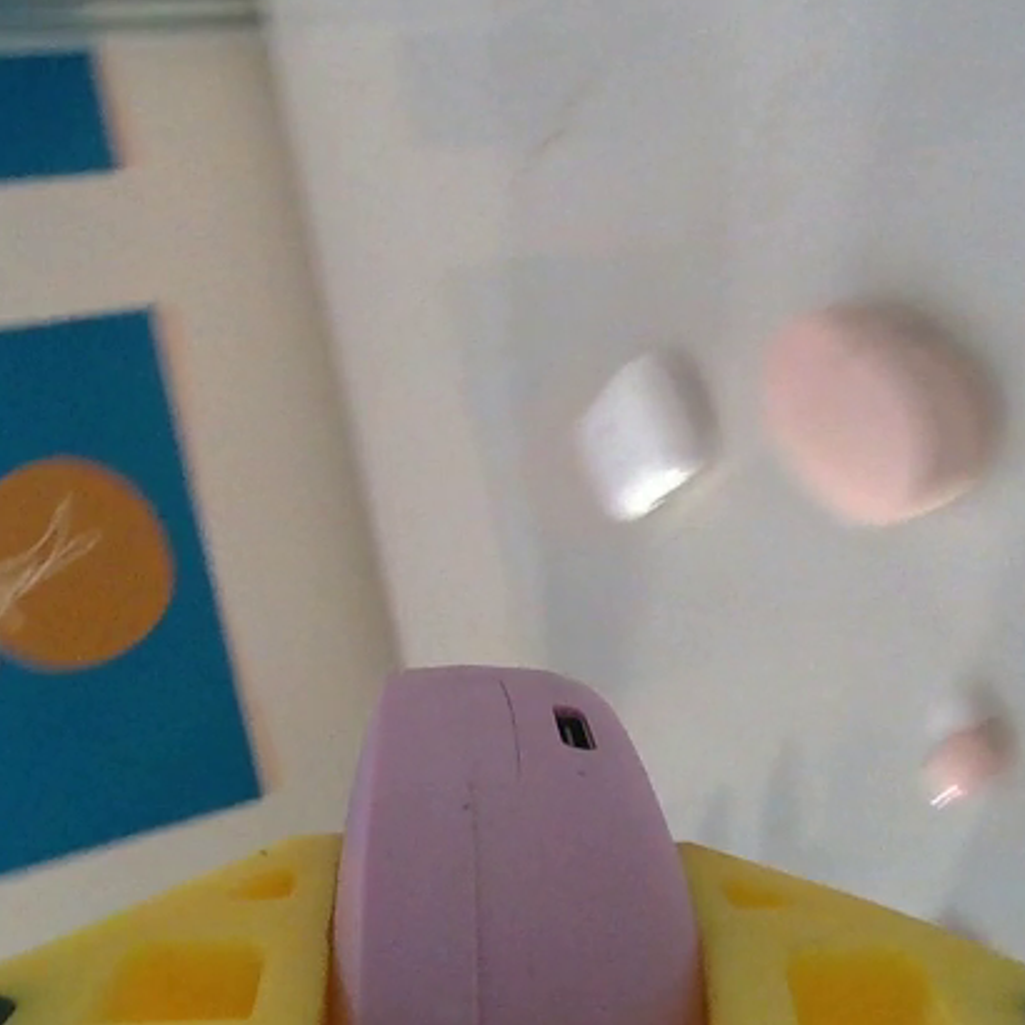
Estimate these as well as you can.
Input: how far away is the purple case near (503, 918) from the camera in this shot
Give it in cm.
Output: 6.8 centimeters.
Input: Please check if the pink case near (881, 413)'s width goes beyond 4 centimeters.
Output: Yes.
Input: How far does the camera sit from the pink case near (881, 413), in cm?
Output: 21.2 centimeters.
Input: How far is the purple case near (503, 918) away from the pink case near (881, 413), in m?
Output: 0.175 meters.
